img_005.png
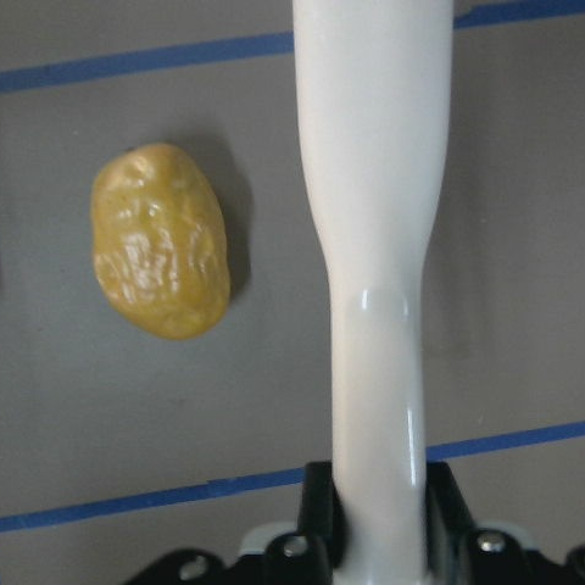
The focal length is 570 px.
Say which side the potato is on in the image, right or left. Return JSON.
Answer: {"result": "left"}
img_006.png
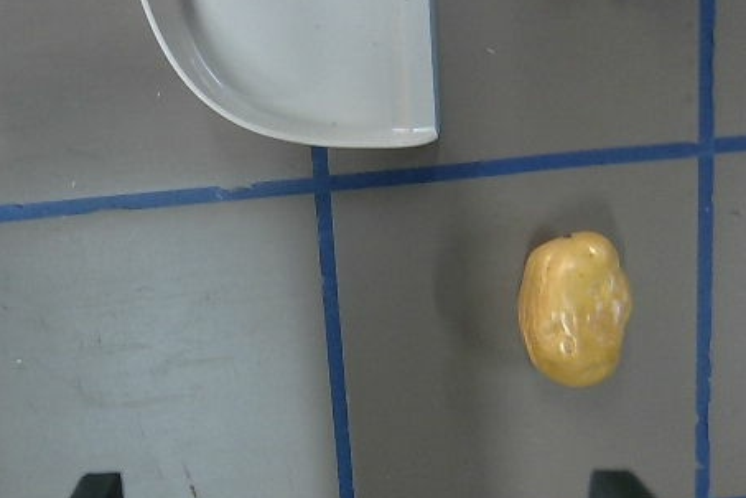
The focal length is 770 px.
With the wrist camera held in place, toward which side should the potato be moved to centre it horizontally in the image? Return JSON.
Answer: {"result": "left"}
